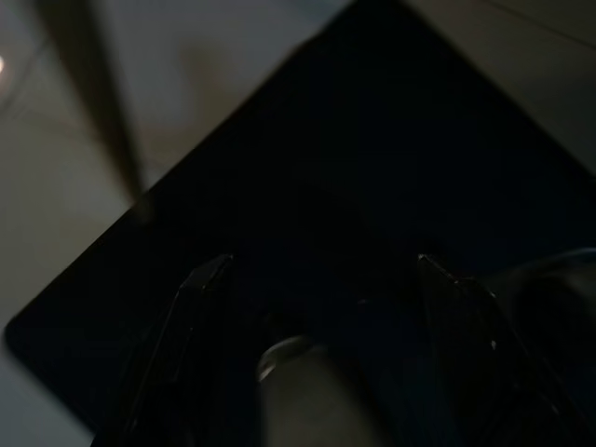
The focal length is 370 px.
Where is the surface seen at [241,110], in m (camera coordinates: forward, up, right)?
(0.649, 0.202, -0.099)

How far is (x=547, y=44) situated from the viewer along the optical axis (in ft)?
2.706

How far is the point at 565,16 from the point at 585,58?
108 mm

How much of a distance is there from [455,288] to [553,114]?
93.1cm

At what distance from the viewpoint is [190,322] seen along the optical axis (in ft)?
0.258

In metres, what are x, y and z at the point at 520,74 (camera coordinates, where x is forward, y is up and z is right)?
(0.809, 0.335, 0.495)

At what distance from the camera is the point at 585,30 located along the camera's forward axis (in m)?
0.837

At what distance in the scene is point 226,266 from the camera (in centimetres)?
8.1

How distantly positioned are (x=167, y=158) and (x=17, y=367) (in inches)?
15.08

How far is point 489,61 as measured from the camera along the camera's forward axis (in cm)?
80.4

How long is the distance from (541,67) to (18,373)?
45.47 inches

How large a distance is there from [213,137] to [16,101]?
0.321m

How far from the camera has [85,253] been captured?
1.865ft

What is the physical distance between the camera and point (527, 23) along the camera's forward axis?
826mm

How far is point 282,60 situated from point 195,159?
25.1 cm

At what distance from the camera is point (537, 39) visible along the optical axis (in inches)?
32.44

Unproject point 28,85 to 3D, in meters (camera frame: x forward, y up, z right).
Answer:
(0.596, 0.230, -0.442)

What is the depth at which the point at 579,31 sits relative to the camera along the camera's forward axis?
2.742 ft
